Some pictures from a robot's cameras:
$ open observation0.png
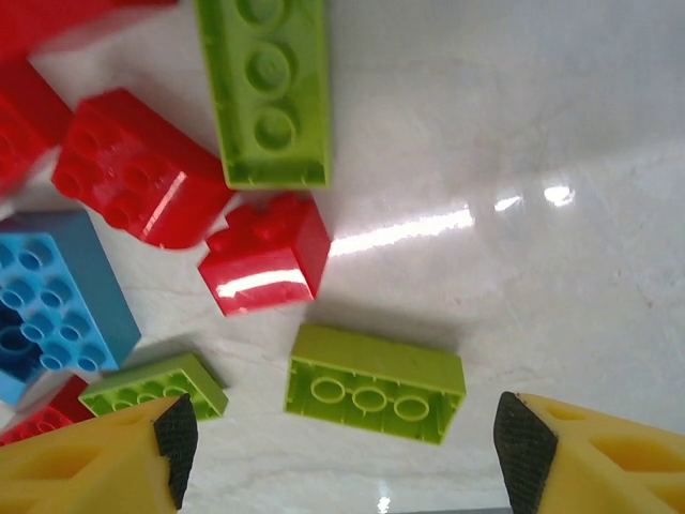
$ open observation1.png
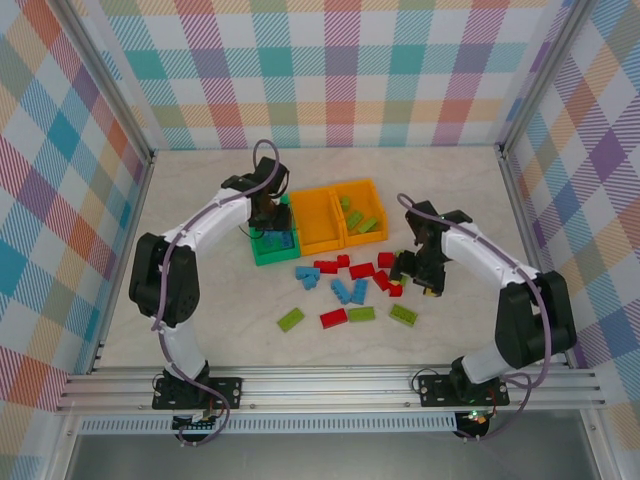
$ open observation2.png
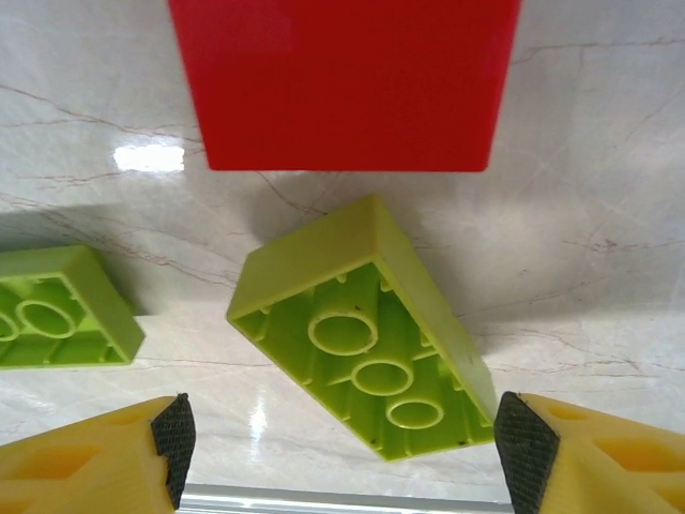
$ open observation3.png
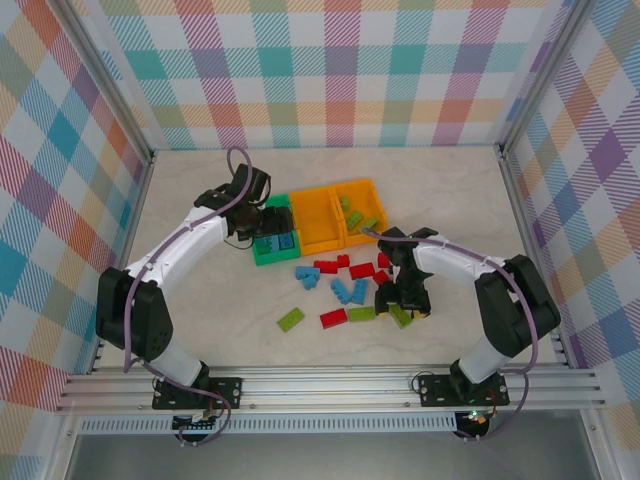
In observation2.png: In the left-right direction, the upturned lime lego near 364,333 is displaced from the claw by 4 millimetres to the right.
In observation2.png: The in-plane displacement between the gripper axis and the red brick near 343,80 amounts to 1 millimetre to the left and 70 millimetres up.
